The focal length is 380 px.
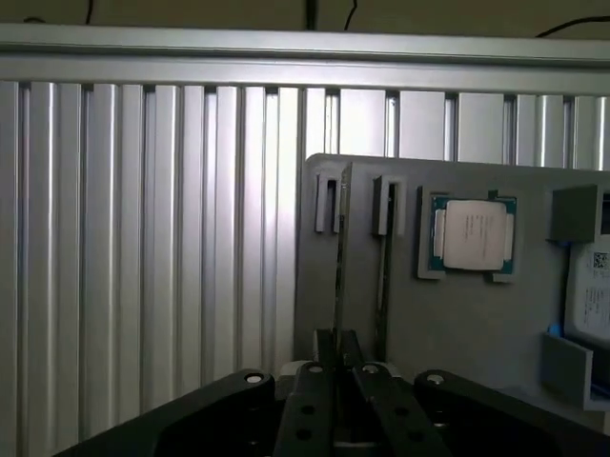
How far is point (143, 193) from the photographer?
247 millimetres

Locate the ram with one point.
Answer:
[338, 257]

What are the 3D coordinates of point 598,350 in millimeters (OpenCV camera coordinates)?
(165, 67, 209)

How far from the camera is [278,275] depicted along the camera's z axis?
246mm

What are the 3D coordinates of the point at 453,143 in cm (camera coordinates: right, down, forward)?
(9.9, -6.0, 24.9)

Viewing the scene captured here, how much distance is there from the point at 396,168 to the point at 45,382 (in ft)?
0.879

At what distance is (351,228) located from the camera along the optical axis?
0.236 metres

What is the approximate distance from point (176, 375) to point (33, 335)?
0.097 m

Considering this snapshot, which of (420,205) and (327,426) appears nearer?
(327,426)

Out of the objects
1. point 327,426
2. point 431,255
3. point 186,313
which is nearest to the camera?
point 327,426

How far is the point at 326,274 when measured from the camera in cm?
23.7

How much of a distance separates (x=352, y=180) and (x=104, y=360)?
7.87 inches

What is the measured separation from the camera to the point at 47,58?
24.5cm

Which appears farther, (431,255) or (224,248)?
(224,248)

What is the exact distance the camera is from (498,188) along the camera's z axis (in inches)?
9.39

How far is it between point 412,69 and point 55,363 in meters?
0.305

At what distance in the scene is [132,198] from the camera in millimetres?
246

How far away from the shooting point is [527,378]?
24.0 centimetres
